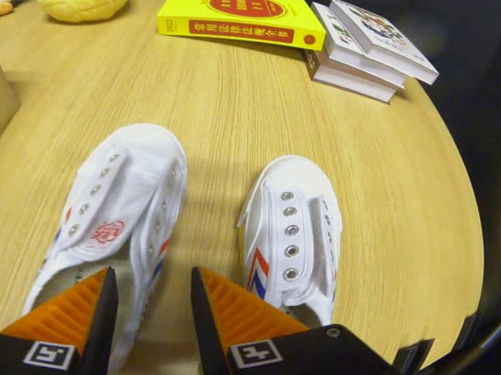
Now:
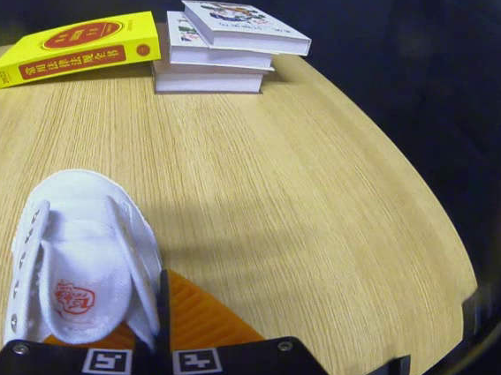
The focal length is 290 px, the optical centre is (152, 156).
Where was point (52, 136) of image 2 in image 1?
[233, 98]
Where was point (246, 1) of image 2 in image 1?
[379, 11]
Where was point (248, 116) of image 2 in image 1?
[381, 121]
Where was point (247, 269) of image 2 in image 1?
[374, 243]
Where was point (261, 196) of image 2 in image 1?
[387, 190]
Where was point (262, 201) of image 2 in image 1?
[388, 195]
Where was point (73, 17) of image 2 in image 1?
out of view
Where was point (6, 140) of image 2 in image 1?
[186, 91]
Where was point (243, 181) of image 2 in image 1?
[378, 175]
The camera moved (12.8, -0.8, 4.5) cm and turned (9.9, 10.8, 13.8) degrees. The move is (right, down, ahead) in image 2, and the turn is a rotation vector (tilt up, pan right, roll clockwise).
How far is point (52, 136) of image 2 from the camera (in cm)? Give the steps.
In image 1: (233, 98)
Lens distortion: too large to triangulate
Estimated depth ~ 30.6 cm
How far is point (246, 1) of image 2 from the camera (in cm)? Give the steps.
In image 1: (379, 11)
Lens distortion: too large to triangulate
Estimated depth ~ 57.0 cm
